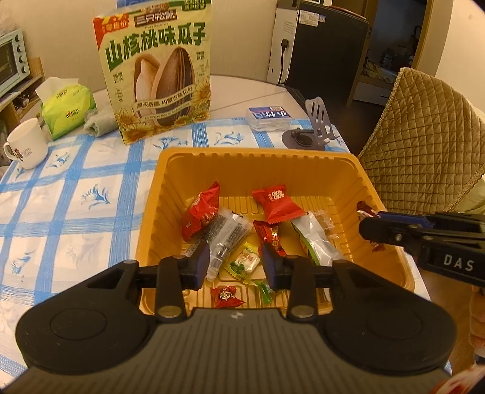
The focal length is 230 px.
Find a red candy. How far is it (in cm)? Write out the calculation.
Pixel: (202, 209)
Opposite edges: (182, 234), (219, 190)
Size in pixels = sqrt((219 - 182)^2 + (234 - 190)^2) = 57 px
Physical size: about 6.9 cm
Depth = focal length * physical size / size in pixels = 230 * 6.9 / 57 = 27.8 cm
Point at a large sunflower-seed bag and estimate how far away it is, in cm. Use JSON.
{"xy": [154, 48], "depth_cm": 29.1}
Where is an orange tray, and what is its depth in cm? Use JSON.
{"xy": [327, 181], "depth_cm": 31.3}
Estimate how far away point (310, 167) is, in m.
0.30
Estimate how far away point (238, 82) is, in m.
0.62
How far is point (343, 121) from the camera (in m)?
2.17
